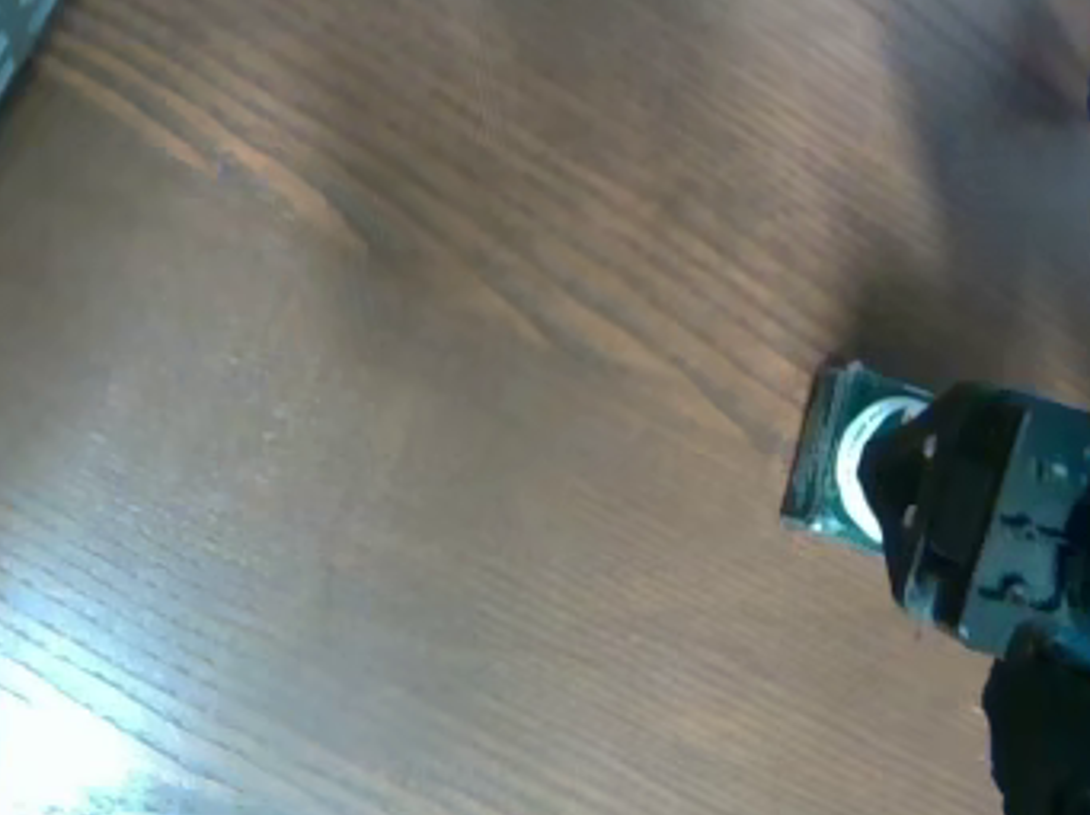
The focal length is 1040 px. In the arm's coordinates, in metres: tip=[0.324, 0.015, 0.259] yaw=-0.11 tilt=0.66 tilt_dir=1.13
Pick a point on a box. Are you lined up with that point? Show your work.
Box: pixel (845, 455)
Where the gripper would land, going straight down: (278, 539)
Gap right in the image ≈ 0.204 m
Gap up in the image ≈ 0.032 m
Image right, in the arm's axes = (cos(yaw), sin(yaw)) = (cos(-0.11), sin(-0.11)) = (0.994, -0.110)
Image up, in the arm's axes = (-sin(yaw), cos(yaw)) = (0.110, 0.994)
Move = gap right × image right + gap up × image up = 0.204 × (0.994, -0.110) + 0.032 × (0.110, 0.994) = (0.206, 0.009) m
Goal = tip + move = (0.324, 0.015) + (0.206, 0.009) = (0.530, 0.024) m
Length of the move = √(0.206² + 0.009²) = 0.206 m
Lined up (within 0.02 m)? 0.206 ≥ 0.02, so no
